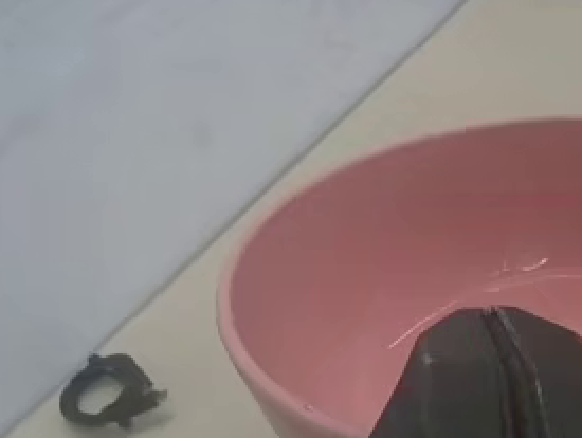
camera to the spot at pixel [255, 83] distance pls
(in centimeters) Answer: 72.8
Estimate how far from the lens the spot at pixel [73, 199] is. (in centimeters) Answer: 61.9
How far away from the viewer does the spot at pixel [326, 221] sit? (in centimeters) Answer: 22.0
